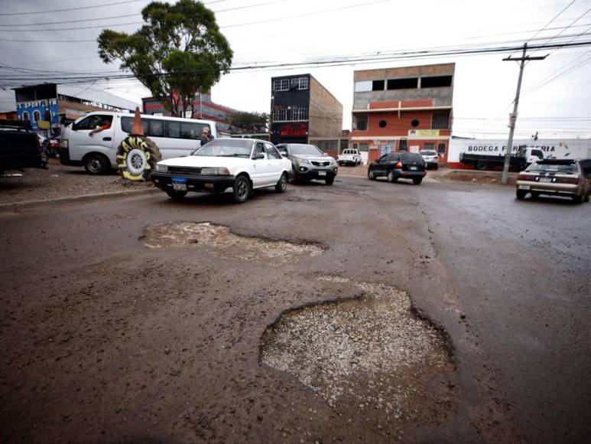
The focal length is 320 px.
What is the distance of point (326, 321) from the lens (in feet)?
7.79

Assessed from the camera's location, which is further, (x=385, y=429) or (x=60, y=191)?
(x=60, y=191)

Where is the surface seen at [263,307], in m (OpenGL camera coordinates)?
(-0.25, -0.67, -2.50)

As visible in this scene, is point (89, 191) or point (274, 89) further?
point (274, 89)

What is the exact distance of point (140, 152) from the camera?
8.80 m

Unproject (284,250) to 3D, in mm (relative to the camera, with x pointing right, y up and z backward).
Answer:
(-137, -366, -4031)

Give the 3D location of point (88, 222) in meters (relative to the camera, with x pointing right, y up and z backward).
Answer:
(-3.29, -0.01, -5.02)

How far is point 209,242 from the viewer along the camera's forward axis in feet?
13.9

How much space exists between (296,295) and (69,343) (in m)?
1.62

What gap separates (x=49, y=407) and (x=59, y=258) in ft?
7.98

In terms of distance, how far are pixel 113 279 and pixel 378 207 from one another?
20.6ft

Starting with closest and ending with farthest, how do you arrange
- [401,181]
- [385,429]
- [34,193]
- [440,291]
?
1. [385,429]
2. [440,291]
3. [34,193]
4. [401,181]

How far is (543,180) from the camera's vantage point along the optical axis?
10438mm

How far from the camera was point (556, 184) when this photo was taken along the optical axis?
33.7 ft

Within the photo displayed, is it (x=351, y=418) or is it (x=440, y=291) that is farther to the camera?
(x=440, y=291)

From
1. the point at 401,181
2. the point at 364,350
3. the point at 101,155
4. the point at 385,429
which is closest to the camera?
the point at 385,429

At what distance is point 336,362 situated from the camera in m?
1.90

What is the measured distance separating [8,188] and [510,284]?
1000 centimetres

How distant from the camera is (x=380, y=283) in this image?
3088 millimetres

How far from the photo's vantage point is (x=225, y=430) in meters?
1.41

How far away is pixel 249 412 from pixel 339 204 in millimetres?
6582

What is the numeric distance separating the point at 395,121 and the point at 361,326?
3976cm

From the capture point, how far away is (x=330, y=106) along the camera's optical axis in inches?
2151
